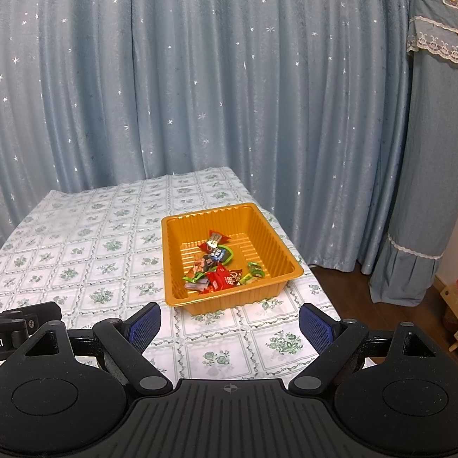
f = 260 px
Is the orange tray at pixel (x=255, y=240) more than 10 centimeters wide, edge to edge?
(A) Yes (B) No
A
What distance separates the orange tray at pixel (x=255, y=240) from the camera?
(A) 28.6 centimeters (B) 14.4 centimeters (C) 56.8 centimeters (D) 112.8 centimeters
C
